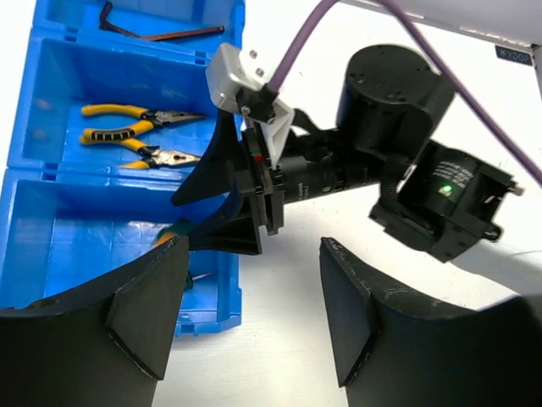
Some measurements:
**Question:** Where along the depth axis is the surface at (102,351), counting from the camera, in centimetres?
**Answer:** 7.3

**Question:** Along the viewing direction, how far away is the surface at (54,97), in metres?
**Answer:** 0.376

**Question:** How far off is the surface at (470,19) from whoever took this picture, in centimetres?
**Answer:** 70.7

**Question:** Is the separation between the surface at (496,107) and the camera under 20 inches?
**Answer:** no

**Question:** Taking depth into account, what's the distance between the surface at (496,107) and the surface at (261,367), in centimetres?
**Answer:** 69.2

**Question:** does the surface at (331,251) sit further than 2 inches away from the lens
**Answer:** yes

